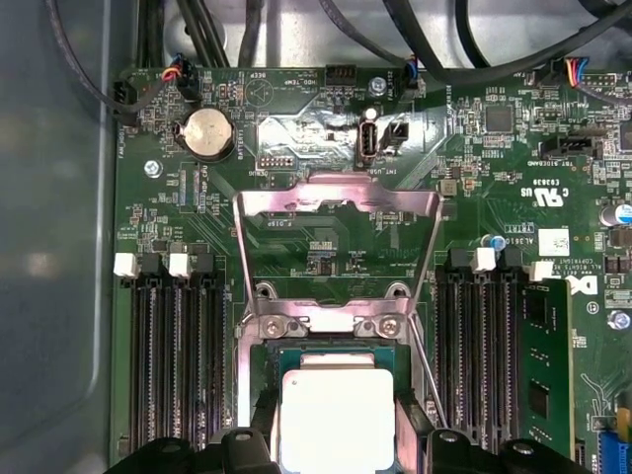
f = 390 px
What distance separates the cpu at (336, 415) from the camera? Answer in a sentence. Its depth is about 0.144 meters.
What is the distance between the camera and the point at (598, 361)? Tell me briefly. Roughly 0.163 meters.
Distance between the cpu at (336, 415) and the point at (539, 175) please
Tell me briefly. Around 0.130 meters, point to point.
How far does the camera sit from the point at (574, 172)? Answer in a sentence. It's roughly 0.166 meters from the lens.
